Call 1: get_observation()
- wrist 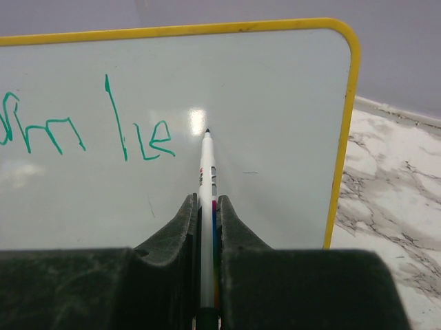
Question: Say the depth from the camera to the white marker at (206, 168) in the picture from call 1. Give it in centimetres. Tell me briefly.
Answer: Maybe 16.1 centimetres.

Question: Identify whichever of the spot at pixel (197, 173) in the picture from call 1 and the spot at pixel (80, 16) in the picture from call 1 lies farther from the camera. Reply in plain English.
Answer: Farther: the spot at pixel (80, 16) in the picture from call 1

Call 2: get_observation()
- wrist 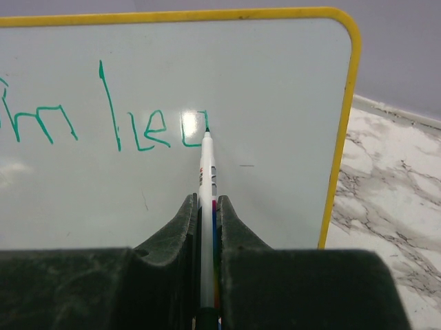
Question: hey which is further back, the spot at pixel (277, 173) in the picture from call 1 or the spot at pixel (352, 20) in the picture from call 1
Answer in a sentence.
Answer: The spot at pixel (352, 20) in the picture from call 1 is more distant.

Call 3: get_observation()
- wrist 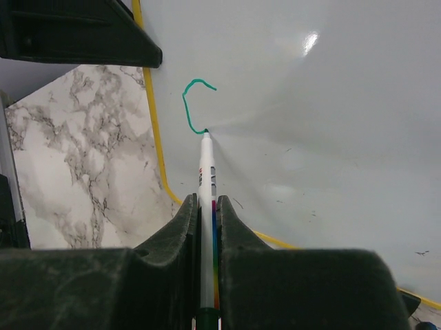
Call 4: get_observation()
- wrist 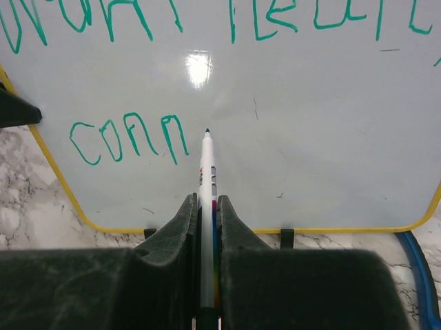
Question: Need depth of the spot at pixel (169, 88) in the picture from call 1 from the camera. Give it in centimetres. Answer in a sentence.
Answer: Its depth is about 19.1 centimetres.

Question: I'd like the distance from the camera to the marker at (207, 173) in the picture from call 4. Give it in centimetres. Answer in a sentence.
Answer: I'd estimate 15.9 centimetres.

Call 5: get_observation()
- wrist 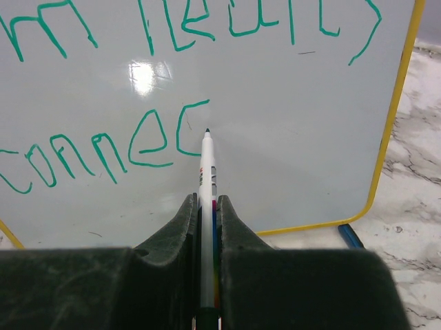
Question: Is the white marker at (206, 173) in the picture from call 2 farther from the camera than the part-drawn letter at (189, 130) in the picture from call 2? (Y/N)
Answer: N.

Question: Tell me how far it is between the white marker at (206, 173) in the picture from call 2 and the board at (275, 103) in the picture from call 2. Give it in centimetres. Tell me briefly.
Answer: About 7.3 centimetres.

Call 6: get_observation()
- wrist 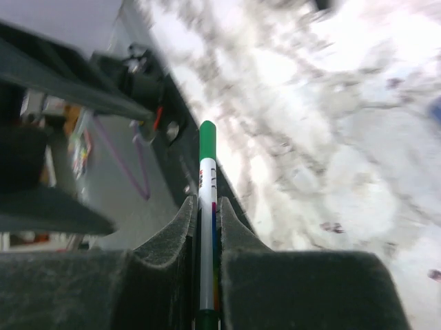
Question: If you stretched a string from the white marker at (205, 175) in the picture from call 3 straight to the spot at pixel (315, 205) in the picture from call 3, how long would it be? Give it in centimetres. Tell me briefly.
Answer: Looks like 9.5 centimetres.

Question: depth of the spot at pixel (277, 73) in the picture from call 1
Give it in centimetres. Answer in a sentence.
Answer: Its depth is about 18.2 centimetres.

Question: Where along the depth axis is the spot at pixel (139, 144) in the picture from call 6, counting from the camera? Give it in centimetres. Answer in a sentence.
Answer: The camera is 54.5 centimetres from the spot at pixel (139, 144) in the picture from call 6.

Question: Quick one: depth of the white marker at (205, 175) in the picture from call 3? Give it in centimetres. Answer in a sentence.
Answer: The camera is 15.6 centimetres from the white marker at (205, 175) in the picture from call 3.

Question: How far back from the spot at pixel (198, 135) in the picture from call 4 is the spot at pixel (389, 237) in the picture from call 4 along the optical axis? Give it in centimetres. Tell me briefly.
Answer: Roughly 5.5 centimetres farther from the camera.

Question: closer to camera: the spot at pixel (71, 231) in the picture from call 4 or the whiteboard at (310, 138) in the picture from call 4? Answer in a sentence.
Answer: The closer one is the whiteboard at (310, 138) in the picture from call 4.

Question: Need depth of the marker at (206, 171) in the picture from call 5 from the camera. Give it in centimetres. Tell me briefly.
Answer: Depth: 15.9 centimetres.

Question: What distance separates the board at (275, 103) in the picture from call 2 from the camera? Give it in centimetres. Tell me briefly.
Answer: 18.7 centimetres or so.

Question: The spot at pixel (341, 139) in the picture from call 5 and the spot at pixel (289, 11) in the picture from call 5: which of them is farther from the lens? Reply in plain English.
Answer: Probably the spot at pixel (341, 139) in the picture from call 5.

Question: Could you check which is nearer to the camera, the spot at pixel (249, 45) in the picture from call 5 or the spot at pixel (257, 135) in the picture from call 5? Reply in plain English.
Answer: The spot at pixel (249, 45) in the picture from call 5, it seems.

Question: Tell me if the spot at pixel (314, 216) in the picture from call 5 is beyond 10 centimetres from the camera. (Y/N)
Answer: Y.

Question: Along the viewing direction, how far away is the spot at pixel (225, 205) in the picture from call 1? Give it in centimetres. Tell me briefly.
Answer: 13.0 centimetres from the camera.

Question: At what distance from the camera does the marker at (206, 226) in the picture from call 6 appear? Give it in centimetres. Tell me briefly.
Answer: 12.2 centimetres from the camera.

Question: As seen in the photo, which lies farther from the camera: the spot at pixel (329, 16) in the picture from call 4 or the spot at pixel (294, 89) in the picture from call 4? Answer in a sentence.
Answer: The spot at pixel (294, 89) in the picture from call 4, it's more distant.

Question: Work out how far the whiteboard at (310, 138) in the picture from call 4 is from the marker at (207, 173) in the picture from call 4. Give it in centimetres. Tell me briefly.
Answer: Estimated: 10.1 centimetres.

